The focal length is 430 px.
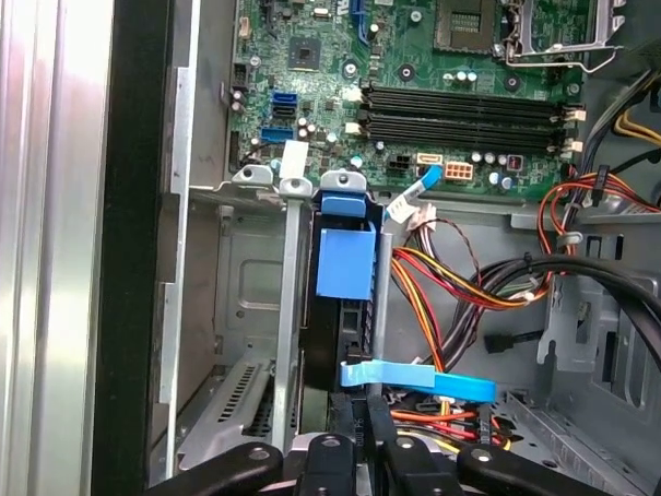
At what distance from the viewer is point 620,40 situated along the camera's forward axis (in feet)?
0.912

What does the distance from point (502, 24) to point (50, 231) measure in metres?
0.363

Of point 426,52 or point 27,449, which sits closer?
point 426,52

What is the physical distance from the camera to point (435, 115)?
29.9 cm

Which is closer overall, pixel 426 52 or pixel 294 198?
pixel 294 198

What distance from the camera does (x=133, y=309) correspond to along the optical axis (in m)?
0.150

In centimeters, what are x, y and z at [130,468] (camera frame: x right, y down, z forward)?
(-7.1, 7.8, 15.2)

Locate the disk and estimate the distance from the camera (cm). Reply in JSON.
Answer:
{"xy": [344, 262], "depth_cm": 16.6}

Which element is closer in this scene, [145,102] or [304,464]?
[304,464]

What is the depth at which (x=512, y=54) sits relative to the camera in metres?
0.299

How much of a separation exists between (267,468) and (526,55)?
30.8cm

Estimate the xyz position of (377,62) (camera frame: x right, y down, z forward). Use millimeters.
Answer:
(33, -130, 303)

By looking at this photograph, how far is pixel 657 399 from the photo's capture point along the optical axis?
0.219 metres

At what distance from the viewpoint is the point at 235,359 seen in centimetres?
32.4

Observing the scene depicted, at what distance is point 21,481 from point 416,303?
1.097ft

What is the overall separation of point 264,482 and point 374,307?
0.293 feet

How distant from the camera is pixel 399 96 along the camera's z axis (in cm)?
29.8

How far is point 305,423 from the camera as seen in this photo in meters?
0.173
